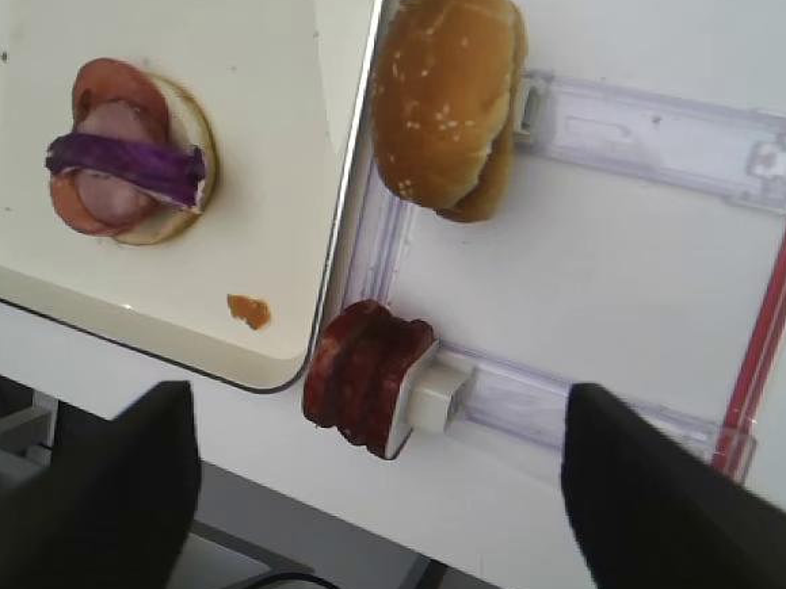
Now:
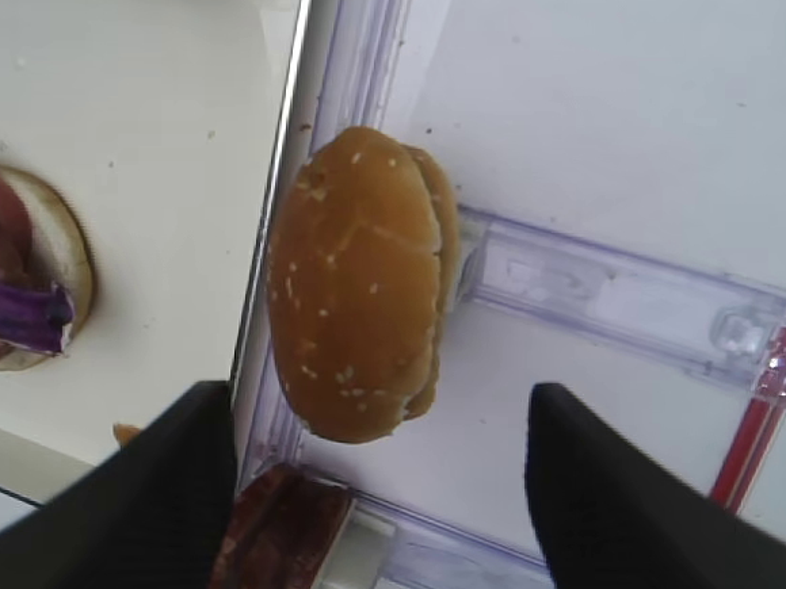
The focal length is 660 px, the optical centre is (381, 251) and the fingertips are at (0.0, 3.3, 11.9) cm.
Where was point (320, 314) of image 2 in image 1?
[422, 75]
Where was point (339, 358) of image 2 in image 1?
[438, 102]
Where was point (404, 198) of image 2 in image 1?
out of view
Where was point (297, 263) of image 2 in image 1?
[401, 50]
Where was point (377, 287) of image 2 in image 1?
[467, 41]
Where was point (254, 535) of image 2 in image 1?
[355, 343]
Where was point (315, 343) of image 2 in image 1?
[418, 100]
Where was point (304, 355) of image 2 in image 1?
[408, 114]
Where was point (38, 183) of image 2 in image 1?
[176, 87]
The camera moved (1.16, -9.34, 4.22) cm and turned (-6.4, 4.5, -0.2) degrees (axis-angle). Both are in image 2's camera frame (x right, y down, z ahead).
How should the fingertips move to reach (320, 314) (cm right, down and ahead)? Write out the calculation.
Same point in image 1: (422, 75)
Lens distortion: small
With the camera's turn undone = (422, 75) rotated by (6.4, -4.5, 0.2) degrees = (371, -6)
Shift in y = -6 − 314 = -320 px
Pixels from centre = -6 − 251 = -257 px
Depth = (focal length × move down − pixels from centre × move ahead) ÷ shift = (660 × (-9.34) − (-257) × 4.22) ÷ (-320) = (-6164.4 − (-1084.54)) ÷ (-320) = -5079.86 ÷ (-320) = 15.9 cm
Right of the camera = (x − centre x) × depth ÷ focal length = (320 − 381) × 15.9 ÷ 660 = -1.5 cm
Down from the camera = (y − centre y) × depth ÷ focal length = (314 − 251) × 15.9 ÷ 660 = 1.5 cm
From the fingertips = (right, down, depth) − fingertips = (-1.5, 1.5, 15.9) − (0.0, 3.3, 11.9) = (-1.5, -1.8, 4.0) cm
Between the fingers? no
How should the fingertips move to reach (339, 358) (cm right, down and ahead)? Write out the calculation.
Same point in image 1: (438, 102)
Lens distortion: small
With the camera's turn undone = (438, 102) rotated by (6.4, -4.5, 0.2) degrees = (388, 23)
Shift in y = 23 − 358 = -335 px
Pixels from centre = 23 − 251 = -228 px
Depth = (focal length × move down − pixels from centre × move ahead) ÷ shift = (660 × (-9.34) − (-228) × 4.22) ÷ (-335) = (-6164.4 − (-962.16)) ÷ (-335) = -5202.24 ÷ (-335) = 15.5 cm
Right of the camera = (x − centre x) × depth ÷ focal length = (339 − 381) × 15.5 ÷ 660 = -1.0 cm
Down from the camera = (y − centre y) × depth ÷ focal length = (358 − 251) × 15.5 ÷ 660 = 2.5 cm
From the fingertips = (right, down, depth) − fingertips = (-1.0, 2.5, 15.5) − (0.0, 3.3, 11.9) = (-1.0, -0.8, 3.6) cm
Between the fingers? no
